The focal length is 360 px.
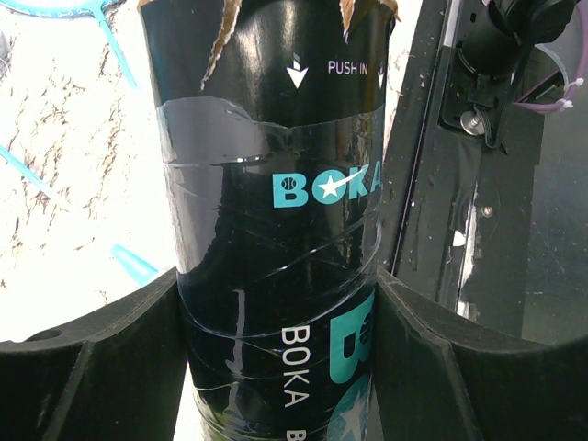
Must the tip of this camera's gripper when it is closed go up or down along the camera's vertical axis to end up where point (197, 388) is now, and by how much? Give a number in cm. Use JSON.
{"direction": "down", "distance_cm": 3.2}

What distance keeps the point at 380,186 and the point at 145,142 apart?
30.9cm

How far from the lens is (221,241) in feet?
0.28

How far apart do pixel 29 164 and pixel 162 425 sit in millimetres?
325

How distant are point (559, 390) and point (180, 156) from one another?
81 mm

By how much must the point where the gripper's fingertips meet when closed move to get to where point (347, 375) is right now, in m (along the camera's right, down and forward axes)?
(0.021, 0.024, -0.046)

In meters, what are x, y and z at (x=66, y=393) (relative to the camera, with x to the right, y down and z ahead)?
(-0.041, 0.030, 0.063)

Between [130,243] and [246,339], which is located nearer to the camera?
[246,339]

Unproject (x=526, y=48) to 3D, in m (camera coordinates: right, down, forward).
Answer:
(0.216, -0.166, 0.334)

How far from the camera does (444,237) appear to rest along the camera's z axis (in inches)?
13.72

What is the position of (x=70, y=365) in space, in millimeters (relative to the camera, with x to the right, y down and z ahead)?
(-41, 25, 65)

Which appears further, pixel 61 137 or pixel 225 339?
pixel 61 137

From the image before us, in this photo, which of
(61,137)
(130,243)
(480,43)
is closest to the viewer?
(130,243)

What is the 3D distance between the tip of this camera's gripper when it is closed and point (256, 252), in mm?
67

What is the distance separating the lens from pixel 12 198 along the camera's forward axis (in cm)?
32.0

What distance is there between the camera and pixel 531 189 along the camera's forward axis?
0.37 metres

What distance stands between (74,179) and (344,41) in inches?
13.17

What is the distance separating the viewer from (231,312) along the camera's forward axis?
9.0 cm

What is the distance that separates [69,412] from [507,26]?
1.308ft

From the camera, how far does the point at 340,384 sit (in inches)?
4.01

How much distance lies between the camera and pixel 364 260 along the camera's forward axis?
0.314 ft

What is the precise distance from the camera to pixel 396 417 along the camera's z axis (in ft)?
0.34

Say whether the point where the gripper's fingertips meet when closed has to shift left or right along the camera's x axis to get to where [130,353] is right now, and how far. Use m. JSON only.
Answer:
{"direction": "left", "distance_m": 0.034}

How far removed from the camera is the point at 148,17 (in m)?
0.08

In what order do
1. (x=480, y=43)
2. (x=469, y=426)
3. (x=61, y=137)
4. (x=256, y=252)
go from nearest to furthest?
(x=469, y=426), (x=256, y=252), (x=61, y=137), (x=480, y=43)

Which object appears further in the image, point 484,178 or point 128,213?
point 484,178

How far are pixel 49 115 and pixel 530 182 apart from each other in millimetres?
490
